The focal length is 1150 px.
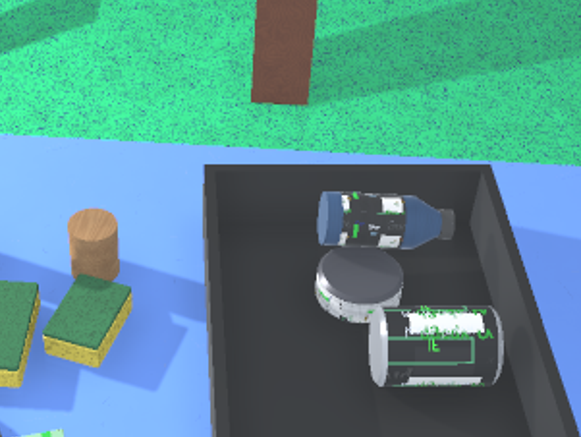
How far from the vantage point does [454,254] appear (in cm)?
122.1

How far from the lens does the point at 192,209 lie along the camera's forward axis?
1250 mm

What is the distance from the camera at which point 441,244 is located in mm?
1231

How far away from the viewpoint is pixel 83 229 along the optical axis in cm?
112.2

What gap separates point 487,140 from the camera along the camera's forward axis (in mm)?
2679

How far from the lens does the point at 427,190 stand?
122.5 centimetres

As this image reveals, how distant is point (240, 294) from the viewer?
1.152m

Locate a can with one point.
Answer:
[358,283]

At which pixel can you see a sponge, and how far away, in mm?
[87, 320], 1071 mm
